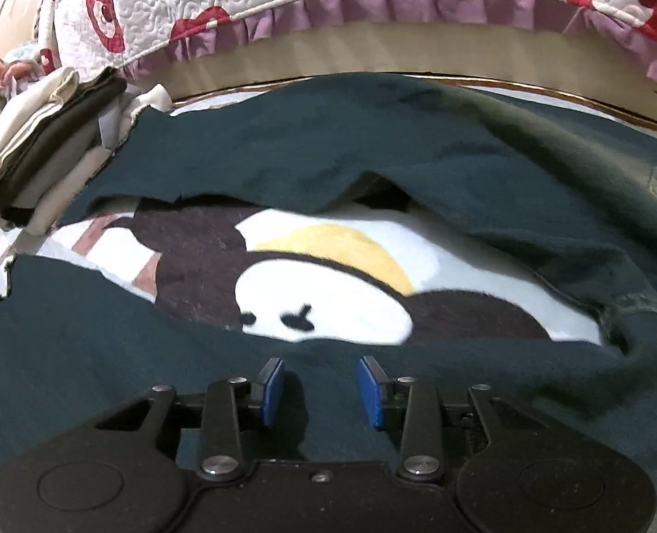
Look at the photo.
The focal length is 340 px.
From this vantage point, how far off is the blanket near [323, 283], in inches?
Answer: 8.5
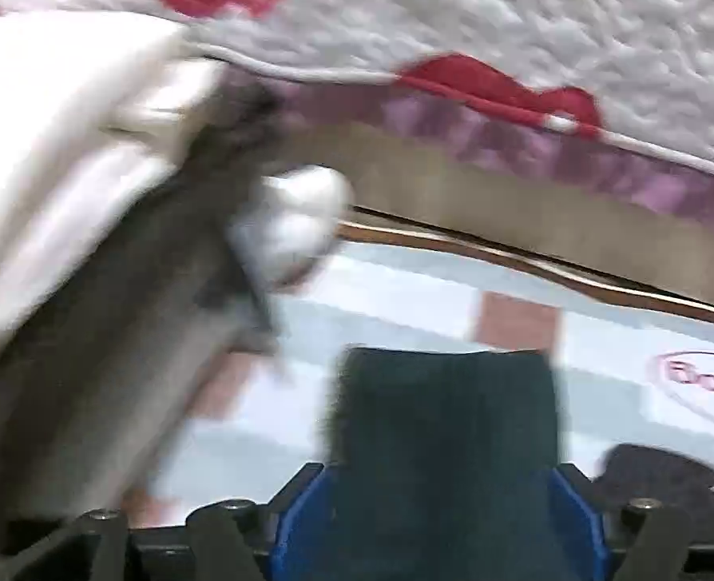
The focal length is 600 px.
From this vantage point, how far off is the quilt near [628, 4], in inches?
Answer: 14.5
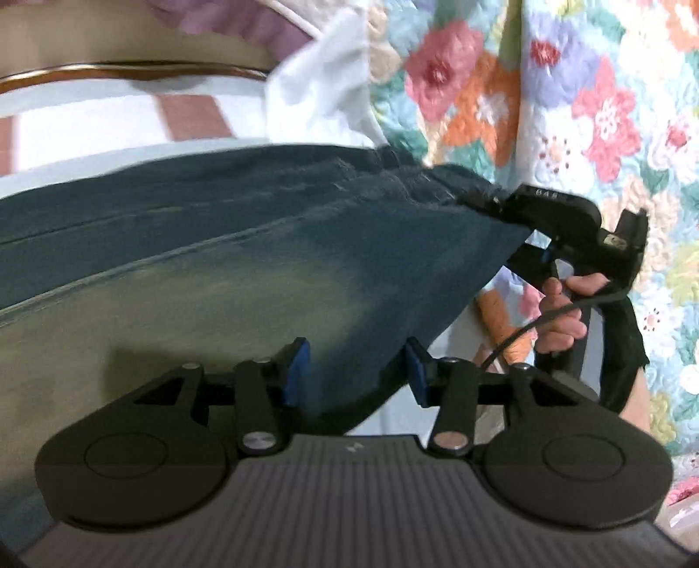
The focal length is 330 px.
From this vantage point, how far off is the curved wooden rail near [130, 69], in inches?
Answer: 7.9
